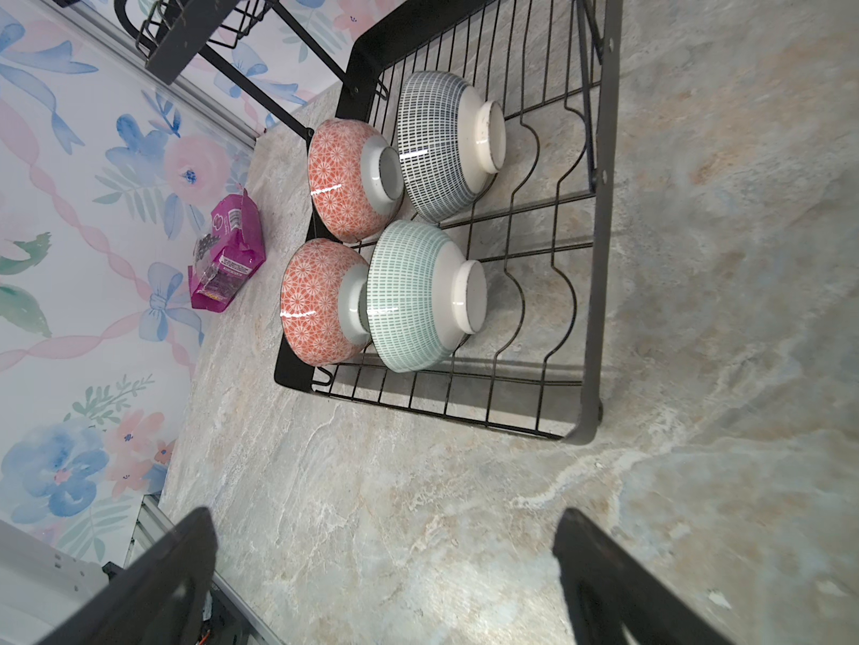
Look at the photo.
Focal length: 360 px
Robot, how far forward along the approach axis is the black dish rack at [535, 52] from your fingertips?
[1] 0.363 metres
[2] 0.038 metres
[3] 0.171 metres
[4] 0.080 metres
[1]
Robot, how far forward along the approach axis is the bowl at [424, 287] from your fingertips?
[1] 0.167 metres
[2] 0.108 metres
[1]
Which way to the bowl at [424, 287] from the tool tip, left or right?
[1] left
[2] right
[2]
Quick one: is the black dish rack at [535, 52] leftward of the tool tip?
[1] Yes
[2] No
[2]
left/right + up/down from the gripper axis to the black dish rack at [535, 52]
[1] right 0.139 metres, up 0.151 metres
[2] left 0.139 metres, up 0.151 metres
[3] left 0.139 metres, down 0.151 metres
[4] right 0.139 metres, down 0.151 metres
[1]
